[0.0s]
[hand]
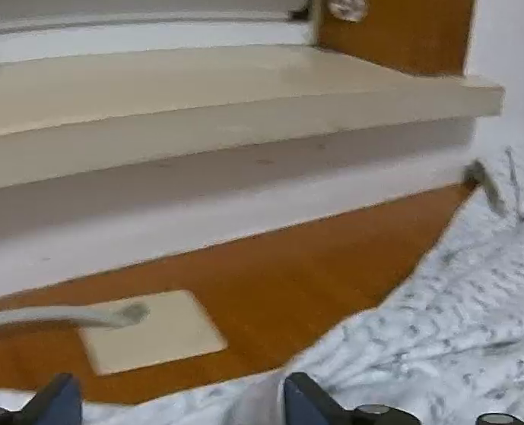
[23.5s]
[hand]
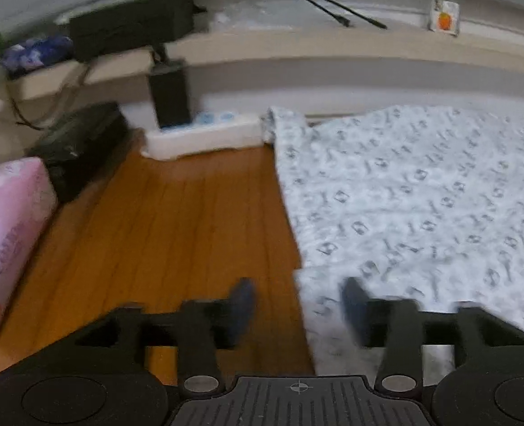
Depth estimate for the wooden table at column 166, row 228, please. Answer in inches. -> Approx. 10.0 in.
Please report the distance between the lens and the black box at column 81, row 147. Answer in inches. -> Approx. 11.0 in.
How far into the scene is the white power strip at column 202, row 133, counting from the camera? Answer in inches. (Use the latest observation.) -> Approx. 13.1 in.
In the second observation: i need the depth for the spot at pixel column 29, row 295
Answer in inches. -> Approx. 8.0 in.
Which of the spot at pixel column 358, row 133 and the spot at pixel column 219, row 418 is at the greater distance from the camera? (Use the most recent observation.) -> The spot at pixel column 358, row 133.
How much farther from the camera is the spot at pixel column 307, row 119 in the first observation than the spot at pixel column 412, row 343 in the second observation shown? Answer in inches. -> 10.4 in.
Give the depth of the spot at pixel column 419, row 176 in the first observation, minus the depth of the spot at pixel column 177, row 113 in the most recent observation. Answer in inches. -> 7.2 in.
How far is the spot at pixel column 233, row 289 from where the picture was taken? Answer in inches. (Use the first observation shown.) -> Approx. 13.4 in.
